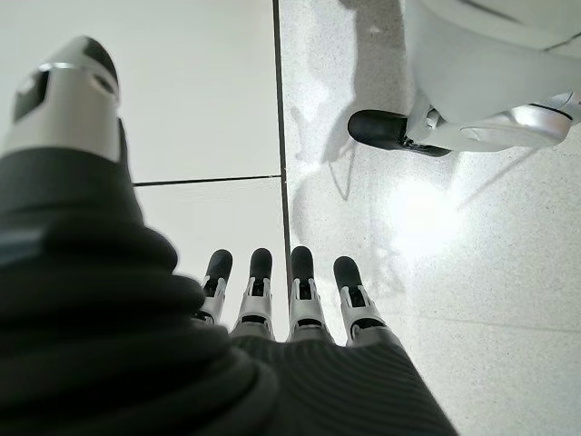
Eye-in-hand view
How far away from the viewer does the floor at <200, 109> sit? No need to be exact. The camera is 31 cm from the floor at <200, 109>.
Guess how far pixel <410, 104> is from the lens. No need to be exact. About 53 cm.
